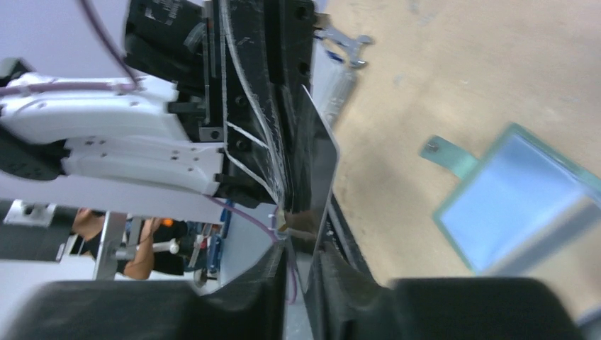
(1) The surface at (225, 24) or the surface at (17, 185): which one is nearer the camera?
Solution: surface at (225, 24)
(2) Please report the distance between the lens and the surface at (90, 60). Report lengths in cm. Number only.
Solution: 61.7
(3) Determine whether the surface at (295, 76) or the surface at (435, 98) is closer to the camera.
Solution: surface at (295, 76)
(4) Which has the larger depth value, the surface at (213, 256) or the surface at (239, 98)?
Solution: surface at (213, 256)
